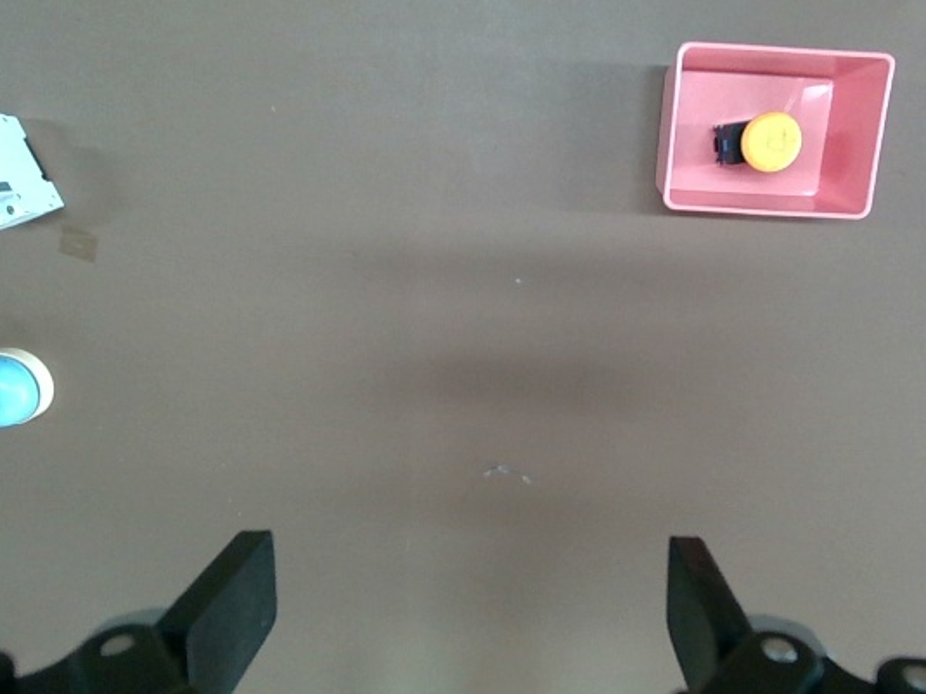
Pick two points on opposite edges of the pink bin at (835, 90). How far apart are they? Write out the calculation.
True size ≈ 15.0 cm
Endpoints: (662, 124), (882, 138)
Size in pixels = √((882 − 662)² + (138 − 124)²) = 220 px
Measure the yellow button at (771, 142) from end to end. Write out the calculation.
True size ≈ 3.8 cm
Endpoints: (771, 113), (771, 172)
Size in pixels = 172 − 113 = 59 px
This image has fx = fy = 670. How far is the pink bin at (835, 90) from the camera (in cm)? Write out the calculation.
Depth = focal length × true size ÷ size in pixels = 670 × 15.0 ÷ 220 = 45.7 cm
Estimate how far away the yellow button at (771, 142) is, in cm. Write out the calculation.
Depth = focal length × true size ÷ size in pixels = 670 × 3.8 ÷ 59 = 43.2 cm
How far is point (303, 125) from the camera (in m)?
0.513
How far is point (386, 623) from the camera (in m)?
0.617
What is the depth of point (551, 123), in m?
0.515
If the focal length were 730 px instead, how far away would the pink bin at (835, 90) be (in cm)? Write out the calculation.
Depth = focal length × true size ÷ size in pixels = 730 × 15.0 ÷ 220 = 49.8 cm
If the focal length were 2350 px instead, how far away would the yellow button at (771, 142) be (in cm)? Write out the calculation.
Depth = focal length × true size ÷ size in pixels = 2350 × 3.8 ÷ 59 = 151.4 cm
